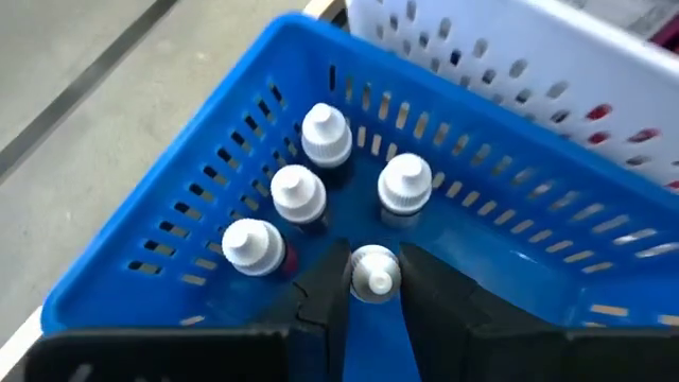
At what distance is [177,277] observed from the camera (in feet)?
0.370

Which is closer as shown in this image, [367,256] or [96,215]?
[367,256]

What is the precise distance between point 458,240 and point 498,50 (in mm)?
74

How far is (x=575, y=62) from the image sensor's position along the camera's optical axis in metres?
0.074

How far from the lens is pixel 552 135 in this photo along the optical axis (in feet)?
0.296

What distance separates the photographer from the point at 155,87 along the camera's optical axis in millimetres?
1156

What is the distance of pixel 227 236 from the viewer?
98 millimetres

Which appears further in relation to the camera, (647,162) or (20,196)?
(20,196)

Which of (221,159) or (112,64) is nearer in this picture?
(221,159)

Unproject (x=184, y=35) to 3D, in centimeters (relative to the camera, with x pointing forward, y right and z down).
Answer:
(121.4, -56.4, -56.7)

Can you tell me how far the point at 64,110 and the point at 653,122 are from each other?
1.508m

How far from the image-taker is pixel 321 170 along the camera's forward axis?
123 mm

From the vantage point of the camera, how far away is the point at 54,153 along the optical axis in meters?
1.111

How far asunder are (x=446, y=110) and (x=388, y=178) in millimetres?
26

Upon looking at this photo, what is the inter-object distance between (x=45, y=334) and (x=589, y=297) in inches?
6.59

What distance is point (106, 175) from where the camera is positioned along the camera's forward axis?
1.072m

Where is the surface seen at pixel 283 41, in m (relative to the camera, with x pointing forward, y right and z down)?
(0.102, -0.018, -0.046)
